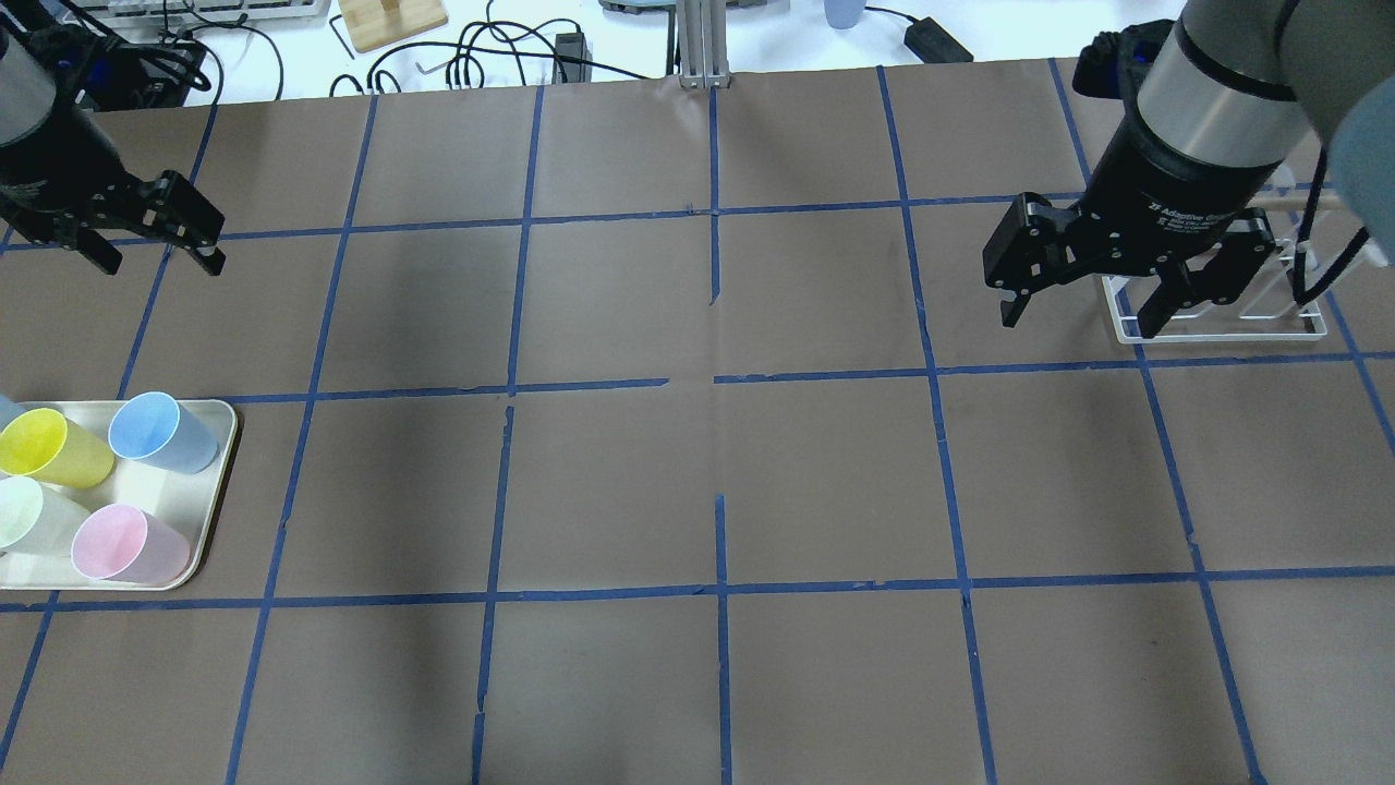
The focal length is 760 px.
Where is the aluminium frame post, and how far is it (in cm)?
(702, 34), 98.5 cm
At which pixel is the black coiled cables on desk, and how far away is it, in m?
(559, 39), 1.216 m
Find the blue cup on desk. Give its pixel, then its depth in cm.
(840, 14), 118.9 cm
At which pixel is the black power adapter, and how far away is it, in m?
(925, 39), 1.162 m
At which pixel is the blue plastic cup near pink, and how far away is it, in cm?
(155, 426), 85.3 cm
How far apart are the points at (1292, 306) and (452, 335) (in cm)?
98.5
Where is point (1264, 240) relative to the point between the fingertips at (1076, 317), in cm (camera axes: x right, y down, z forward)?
5.6, -3.3, -10.1
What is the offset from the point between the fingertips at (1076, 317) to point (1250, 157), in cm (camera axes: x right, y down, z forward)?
-0.6, -5.7, -17.6
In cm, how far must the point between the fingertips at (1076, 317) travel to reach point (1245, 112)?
20.8
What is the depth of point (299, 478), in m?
0.86
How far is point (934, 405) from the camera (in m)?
0.86
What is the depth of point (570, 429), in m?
0.87
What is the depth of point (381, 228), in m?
1.00
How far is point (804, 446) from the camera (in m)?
0.84
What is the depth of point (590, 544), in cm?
81.3
